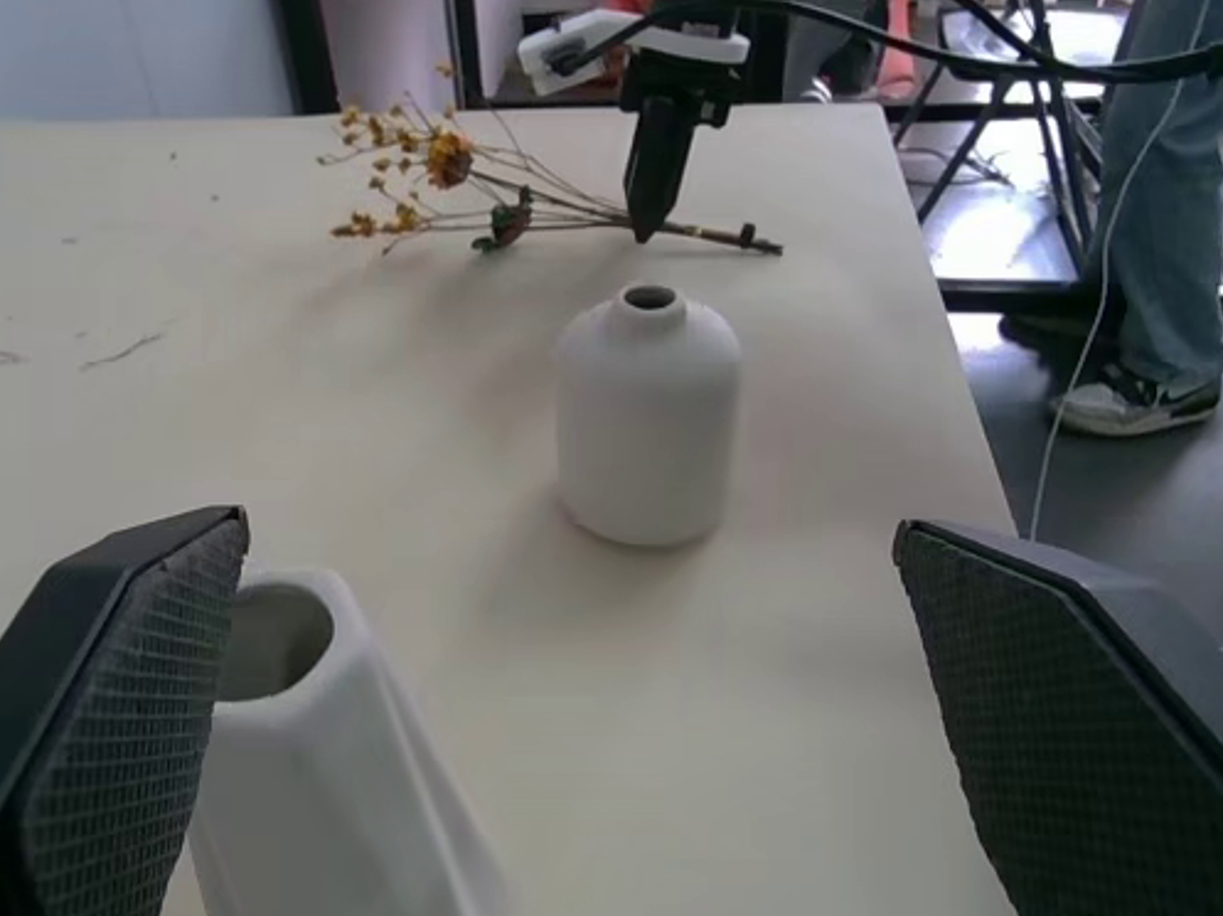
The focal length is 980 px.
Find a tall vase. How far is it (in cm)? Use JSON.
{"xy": [650, 358], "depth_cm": 32.8}
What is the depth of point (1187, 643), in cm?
6.9
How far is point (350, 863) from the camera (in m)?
0.190
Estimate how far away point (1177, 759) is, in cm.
6.3
